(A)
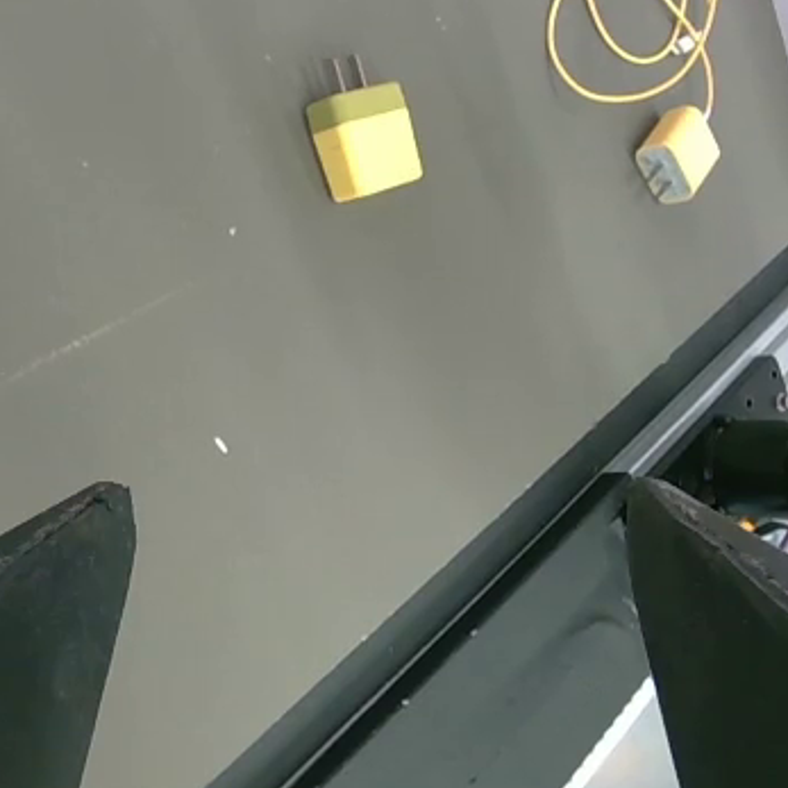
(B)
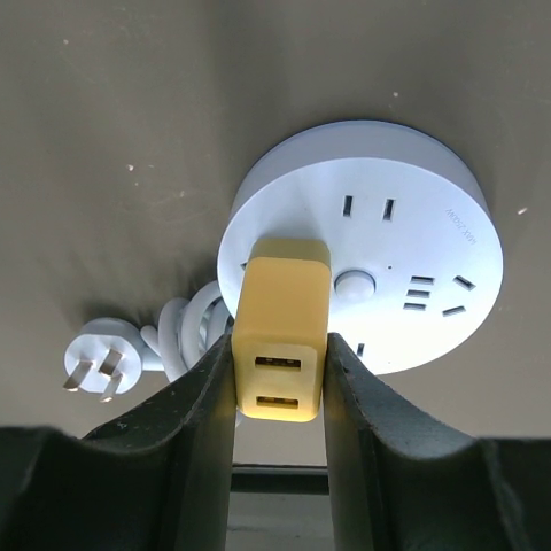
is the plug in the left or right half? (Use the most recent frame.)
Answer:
left
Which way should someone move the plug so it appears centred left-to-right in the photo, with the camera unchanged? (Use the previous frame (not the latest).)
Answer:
left
